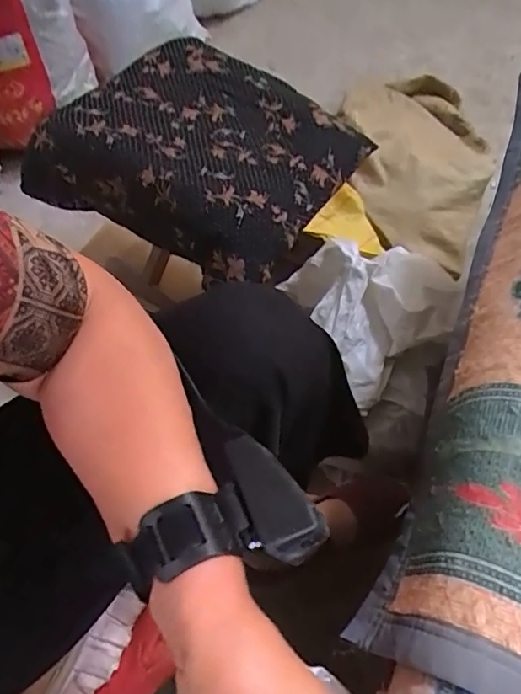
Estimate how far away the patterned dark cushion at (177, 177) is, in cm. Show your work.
Opposite edges: (33, 134), (290, 269)
Real size ≈ 38.2 cm
Size in pixels = √((290 − 33)² + (269 − 134)²) = 290 px
Focal length ≈ 560 px
Distance = focal length × real size / size in pixels = 560 × 38.2 / 290 = 73.8 cm
